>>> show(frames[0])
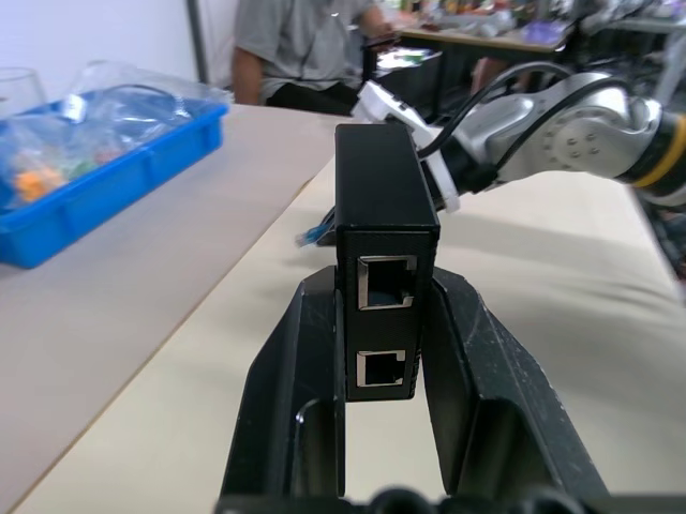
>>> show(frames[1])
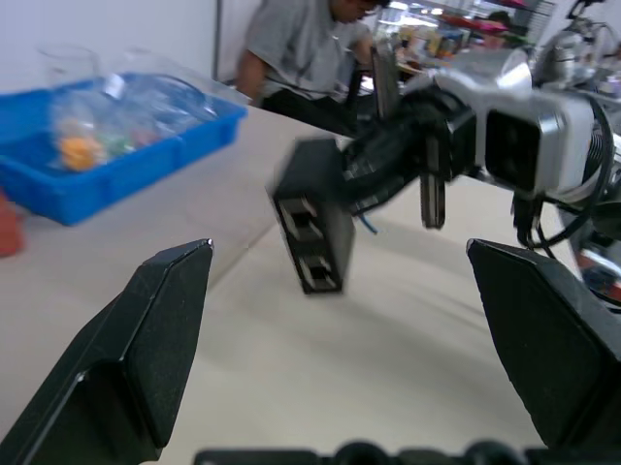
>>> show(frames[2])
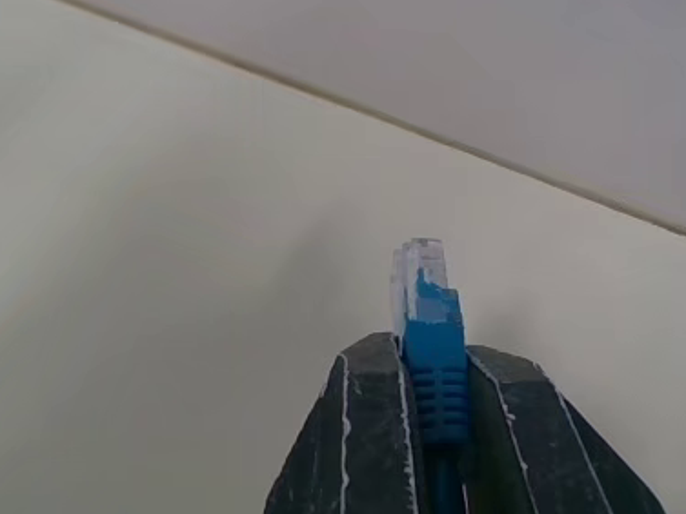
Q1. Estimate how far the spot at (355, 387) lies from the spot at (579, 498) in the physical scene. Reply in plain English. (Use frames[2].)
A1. It's about 2.5cm.

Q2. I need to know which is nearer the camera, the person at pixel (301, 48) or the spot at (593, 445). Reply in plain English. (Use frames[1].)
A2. The spot at (593, 445).

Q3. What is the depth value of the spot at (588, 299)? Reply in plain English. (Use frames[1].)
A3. About 6.8cm from the camera.

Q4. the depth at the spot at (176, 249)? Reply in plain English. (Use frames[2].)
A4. The depth is 16.4cm.

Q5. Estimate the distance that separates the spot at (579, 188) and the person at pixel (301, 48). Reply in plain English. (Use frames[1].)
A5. Roughly 115.8cm in a straight line.

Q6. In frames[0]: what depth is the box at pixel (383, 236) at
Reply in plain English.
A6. The depth is 7.7cm.

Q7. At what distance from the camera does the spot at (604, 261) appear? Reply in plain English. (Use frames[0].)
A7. The spot at (604, 261) sits about 39.8cm away.

